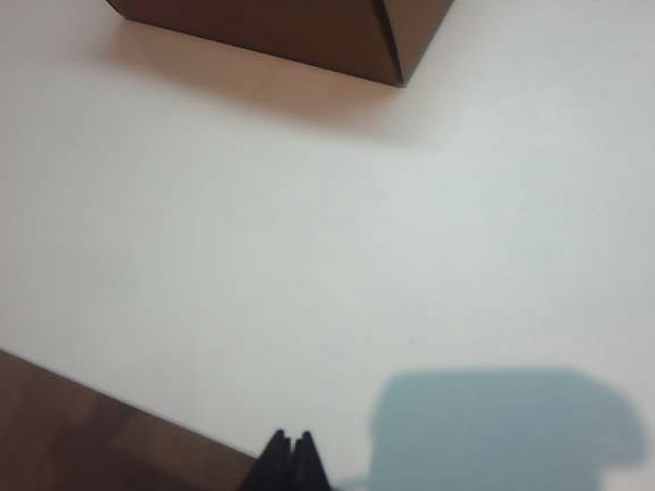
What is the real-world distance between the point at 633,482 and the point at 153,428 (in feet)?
0.566

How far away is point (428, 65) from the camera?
0.766 feet

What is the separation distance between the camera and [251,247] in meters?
0.230

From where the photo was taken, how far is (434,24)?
9.19 inches

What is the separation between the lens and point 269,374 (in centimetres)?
20.4

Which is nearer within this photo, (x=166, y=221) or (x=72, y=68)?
(x=166, y=221)

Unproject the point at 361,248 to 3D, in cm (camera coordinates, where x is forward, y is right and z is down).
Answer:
(21.1, 1.4, 0.1)

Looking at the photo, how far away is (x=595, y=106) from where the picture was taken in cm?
19.9

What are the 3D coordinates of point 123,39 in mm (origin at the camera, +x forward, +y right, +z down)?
(320, -123, -125)

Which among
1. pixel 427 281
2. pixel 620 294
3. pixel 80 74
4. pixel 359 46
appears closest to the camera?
pixel 620 294

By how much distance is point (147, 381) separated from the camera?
22.3 centimetres

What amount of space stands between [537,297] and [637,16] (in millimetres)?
125

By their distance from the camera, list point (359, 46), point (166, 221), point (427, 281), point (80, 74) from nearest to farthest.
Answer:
point (427, 281)
point (359, 46)
point (166, 221)
point (80, 74)

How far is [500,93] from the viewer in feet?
0.706

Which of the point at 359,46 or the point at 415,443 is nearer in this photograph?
the point at 415,443

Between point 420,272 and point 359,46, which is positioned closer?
point 420,272

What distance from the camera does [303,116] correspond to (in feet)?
0.814

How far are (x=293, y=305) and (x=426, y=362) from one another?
0.059 m

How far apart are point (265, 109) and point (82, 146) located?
0.374ft

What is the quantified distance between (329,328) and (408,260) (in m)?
0.041

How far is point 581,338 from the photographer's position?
170mm

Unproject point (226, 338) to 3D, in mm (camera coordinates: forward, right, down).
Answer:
(217, -42, 39)

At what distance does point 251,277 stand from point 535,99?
0.139 metres
